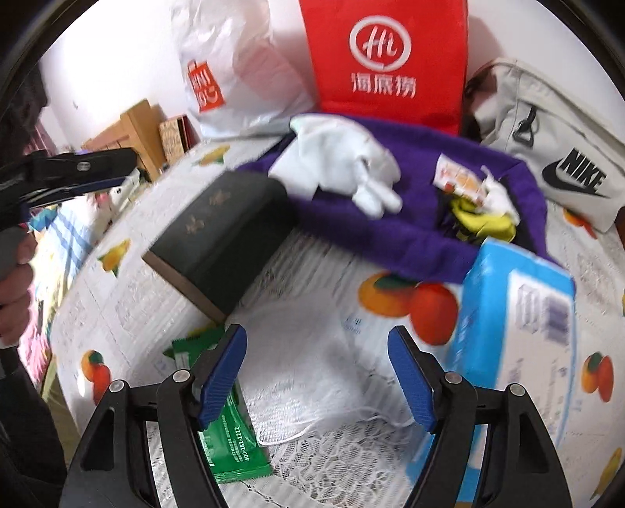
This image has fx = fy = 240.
(1) Which is the far one, the blue box at (512,344) or the green pack at (231,430)?
Solution: the green pack
(2) I'd like the distance from the camera to the tablecloth at (305,274).
Solution: 8.1 inches
(3) distance camera the surface at (210,200)
Solution: 7.3 inches
(4) Can you tell how far the surface at (121,208) is from the camera?
Solution: 32.2 inches
(5) Please compare the surface at (396,464) and the surface at (276,358) and say which is nearer to the camera.
Solution: the surface at (396,464)
